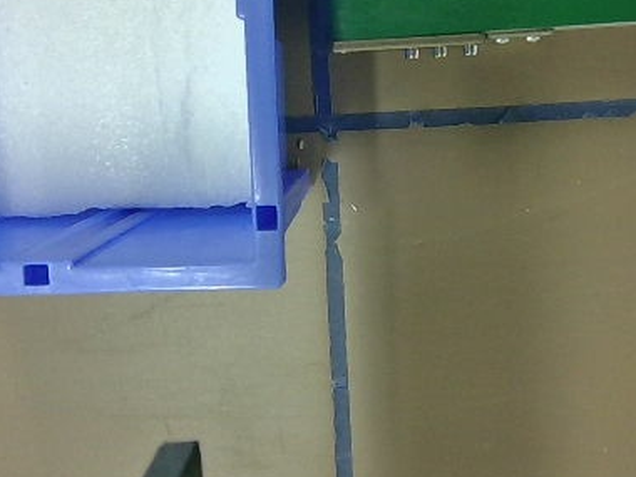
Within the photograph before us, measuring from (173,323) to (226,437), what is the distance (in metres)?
0.08

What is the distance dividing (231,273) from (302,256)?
0.14 m

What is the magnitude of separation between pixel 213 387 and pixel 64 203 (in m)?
0.14

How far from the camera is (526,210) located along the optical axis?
1.472ft

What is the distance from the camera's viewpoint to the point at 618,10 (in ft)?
1.16

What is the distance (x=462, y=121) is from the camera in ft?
1.45

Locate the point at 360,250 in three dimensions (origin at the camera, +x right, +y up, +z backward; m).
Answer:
(0.025, -0.007, -0.459)

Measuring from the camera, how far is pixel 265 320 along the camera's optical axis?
0.47 m

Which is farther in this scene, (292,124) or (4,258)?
(292,124)

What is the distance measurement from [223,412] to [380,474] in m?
0.10

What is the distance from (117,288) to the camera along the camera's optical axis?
323 millimetres

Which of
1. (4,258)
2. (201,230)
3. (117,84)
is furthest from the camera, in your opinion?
(117,84)

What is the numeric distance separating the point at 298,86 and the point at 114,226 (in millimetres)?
129

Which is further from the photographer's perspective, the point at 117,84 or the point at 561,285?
the point at 561,285

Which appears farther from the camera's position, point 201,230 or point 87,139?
point 87,139

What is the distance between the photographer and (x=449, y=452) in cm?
48.0

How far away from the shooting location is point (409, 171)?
1.471 ft

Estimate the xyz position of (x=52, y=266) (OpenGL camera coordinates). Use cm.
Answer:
(-10.7, -1.1, -32.5)

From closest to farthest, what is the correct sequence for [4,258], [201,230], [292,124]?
[4,258] < [201,230] < [292,124]

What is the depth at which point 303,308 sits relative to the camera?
46.8cm

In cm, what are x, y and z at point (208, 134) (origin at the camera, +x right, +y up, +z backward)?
(-5.9, 5.6, -41.8)

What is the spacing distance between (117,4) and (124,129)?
0.07 meters

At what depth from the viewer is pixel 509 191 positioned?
447 millimetres
